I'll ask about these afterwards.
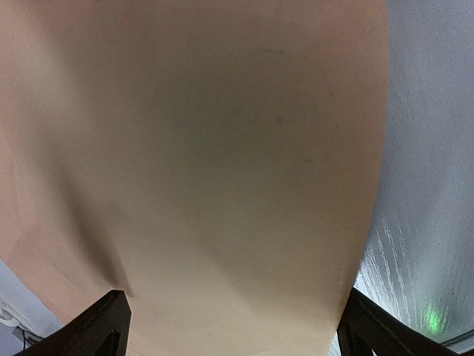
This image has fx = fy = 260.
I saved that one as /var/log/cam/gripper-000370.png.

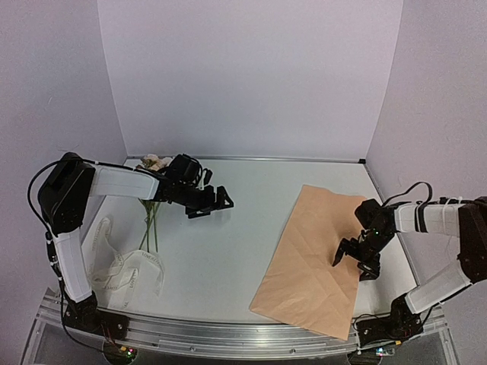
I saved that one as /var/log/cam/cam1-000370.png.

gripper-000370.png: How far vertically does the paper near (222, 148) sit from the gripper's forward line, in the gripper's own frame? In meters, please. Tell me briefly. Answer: Just 0.065 meters up.
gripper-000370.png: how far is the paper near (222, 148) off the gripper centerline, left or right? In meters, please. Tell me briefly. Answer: Just about 0.005 meters to the left.
